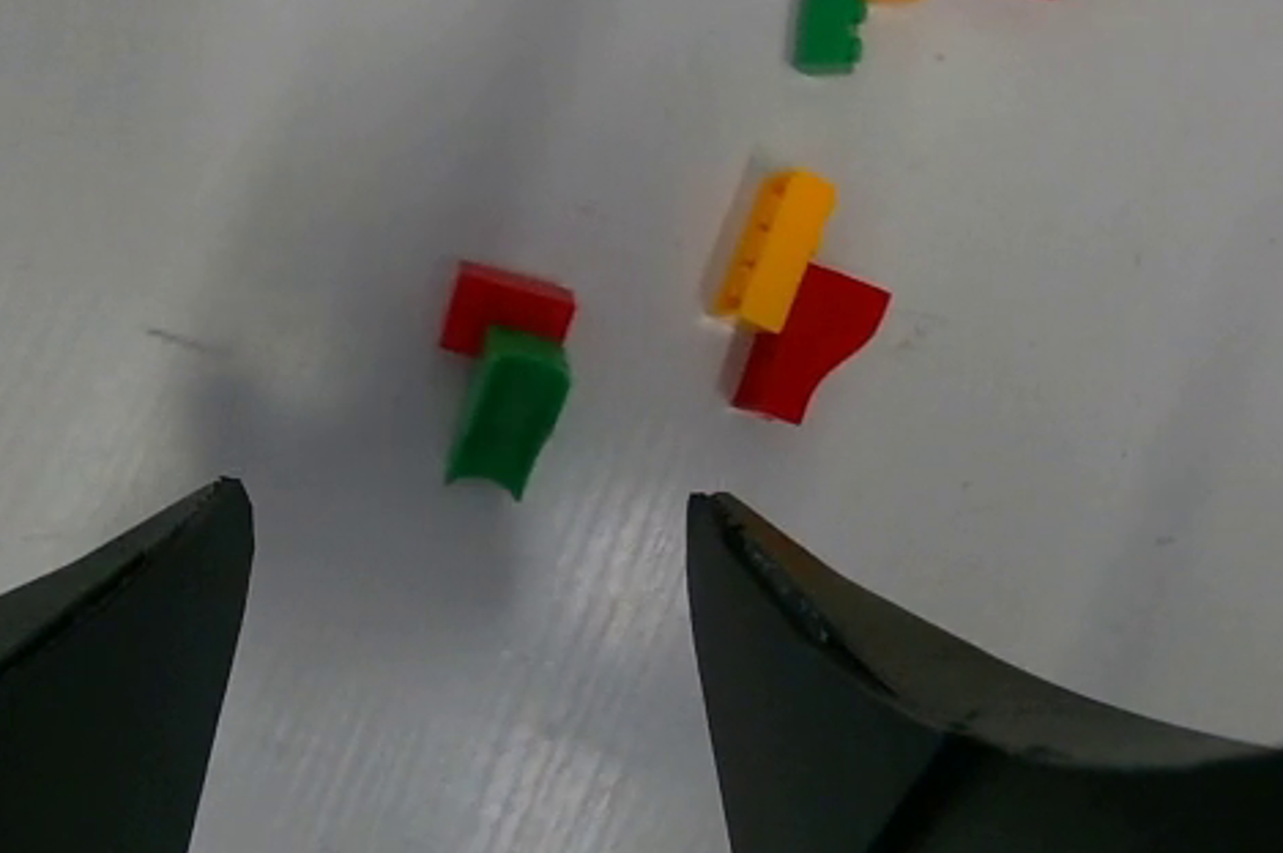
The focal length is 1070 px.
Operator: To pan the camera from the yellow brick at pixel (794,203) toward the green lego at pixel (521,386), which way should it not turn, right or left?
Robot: right
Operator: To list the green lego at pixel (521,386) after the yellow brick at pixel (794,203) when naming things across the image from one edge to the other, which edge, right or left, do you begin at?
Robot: right
